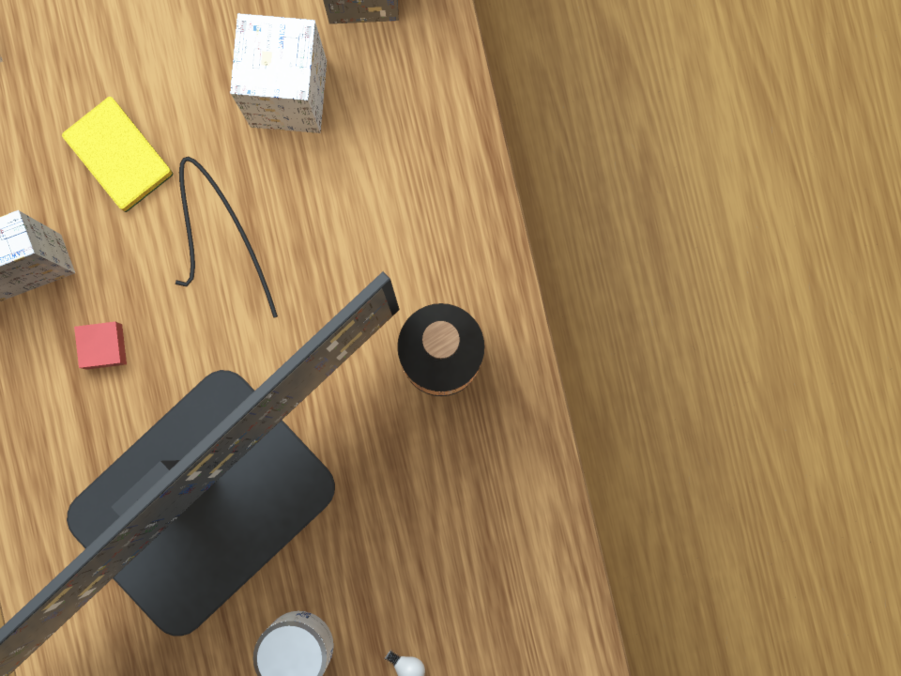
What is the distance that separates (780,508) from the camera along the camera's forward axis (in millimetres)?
2558

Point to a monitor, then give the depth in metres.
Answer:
[219, 518], 1.907 metres

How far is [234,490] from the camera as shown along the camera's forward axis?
190.9 centimetres

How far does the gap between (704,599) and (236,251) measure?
916 mm

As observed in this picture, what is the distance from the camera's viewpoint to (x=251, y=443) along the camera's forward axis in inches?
67.88

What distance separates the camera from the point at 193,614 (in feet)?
6.24

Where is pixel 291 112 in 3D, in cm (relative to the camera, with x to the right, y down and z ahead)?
(-14.5, -20.6, 182.7)

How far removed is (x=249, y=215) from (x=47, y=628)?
471mm

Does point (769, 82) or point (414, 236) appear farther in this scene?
point (769, 82)

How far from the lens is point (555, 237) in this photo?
2576 mm

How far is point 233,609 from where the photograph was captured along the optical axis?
6.274 ft

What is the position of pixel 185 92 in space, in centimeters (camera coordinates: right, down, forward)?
(-25.7, -23.8, 194.0)

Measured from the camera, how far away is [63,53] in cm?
194.2

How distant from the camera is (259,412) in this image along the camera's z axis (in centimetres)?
153.5

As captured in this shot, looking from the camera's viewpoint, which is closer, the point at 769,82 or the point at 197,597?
the point at 197,597

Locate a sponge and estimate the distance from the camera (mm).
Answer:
[117,154], 1908 mm

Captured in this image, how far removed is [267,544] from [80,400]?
22.8 centimetres

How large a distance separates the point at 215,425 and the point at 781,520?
92.6 cm
